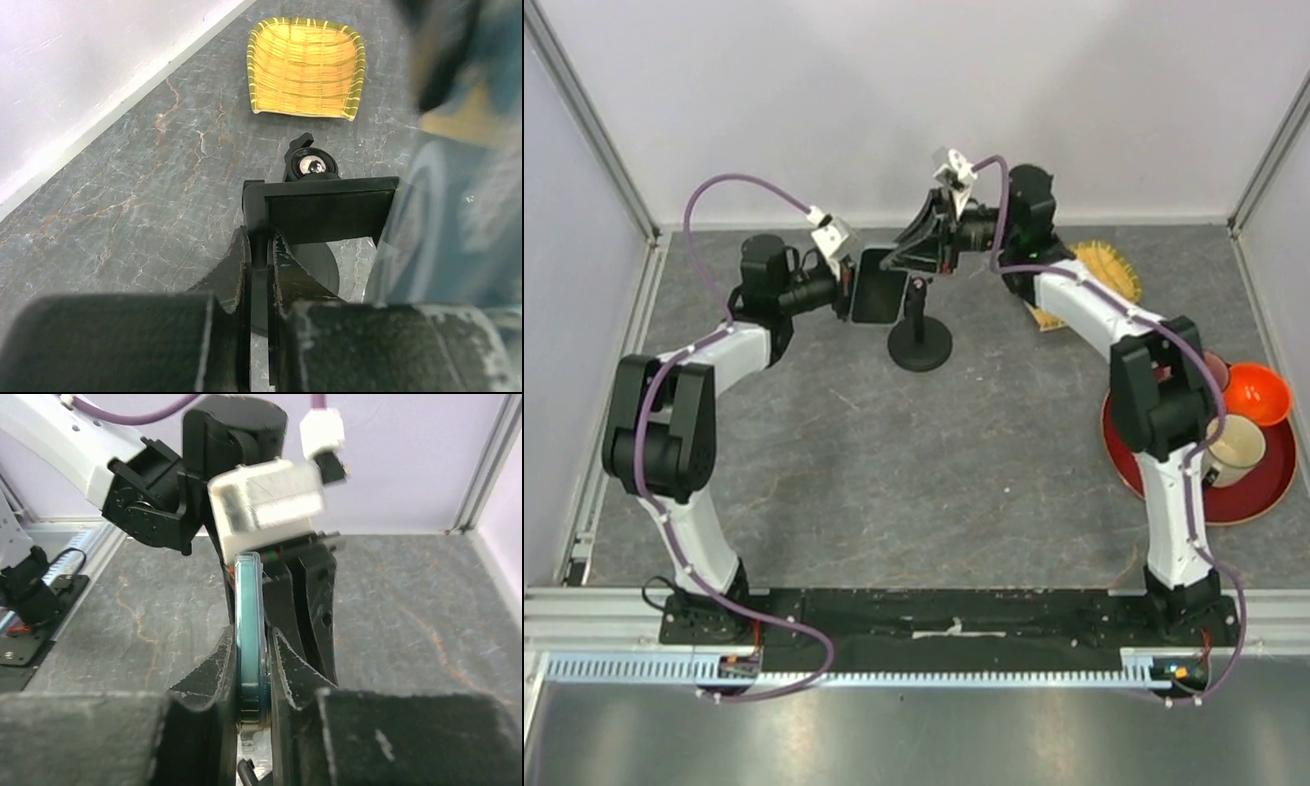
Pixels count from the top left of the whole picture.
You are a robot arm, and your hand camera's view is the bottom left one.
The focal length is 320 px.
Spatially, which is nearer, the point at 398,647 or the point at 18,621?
the point at 398,647

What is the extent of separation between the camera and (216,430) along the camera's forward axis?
0.679ft

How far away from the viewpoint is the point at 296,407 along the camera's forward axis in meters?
0.551

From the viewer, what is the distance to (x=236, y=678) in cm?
10.3

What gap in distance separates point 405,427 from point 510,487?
0.203 meters

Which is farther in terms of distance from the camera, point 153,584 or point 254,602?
point 153,584

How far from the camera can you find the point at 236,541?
7.17 inches

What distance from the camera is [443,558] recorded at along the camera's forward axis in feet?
1.859

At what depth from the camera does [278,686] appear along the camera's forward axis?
3.23 inches

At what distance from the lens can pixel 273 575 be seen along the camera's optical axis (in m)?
0.181

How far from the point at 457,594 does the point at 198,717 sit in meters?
0.566

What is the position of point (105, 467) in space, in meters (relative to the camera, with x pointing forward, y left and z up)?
(0.246, 0.120, 0.096)

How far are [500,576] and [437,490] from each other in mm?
208

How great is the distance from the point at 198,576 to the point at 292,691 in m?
0.532

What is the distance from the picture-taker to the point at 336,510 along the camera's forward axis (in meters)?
0.686

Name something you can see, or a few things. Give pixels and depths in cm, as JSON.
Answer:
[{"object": "phone", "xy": [252, 630], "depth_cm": 11.6}]

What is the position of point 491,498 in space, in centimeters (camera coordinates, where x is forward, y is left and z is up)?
(58.8, -43.1, 17.1)

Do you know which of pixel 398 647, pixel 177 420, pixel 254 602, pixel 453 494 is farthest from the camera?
pixel 453 494
